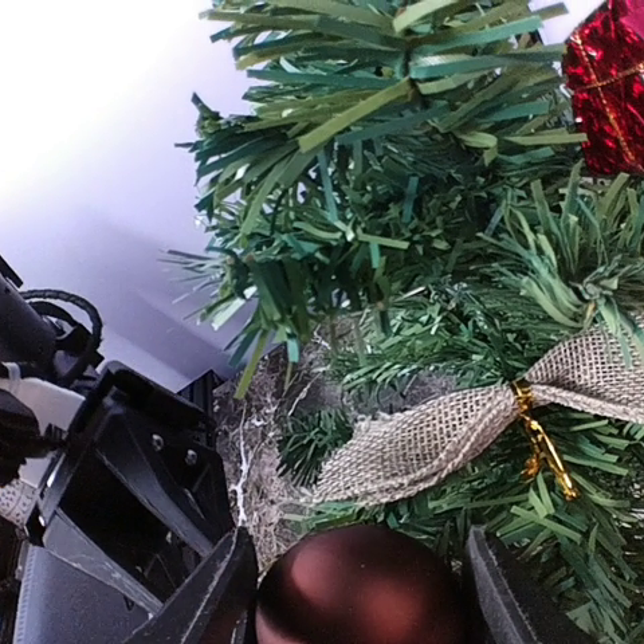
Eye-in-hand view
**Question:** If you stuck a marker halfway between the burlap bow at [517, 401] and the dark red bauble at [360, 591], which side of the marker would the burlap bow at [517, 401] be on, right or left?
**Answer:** right

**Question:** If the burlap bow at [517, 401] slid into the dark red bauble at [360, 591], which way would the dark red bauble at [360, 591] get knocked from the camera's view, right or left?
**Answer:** left

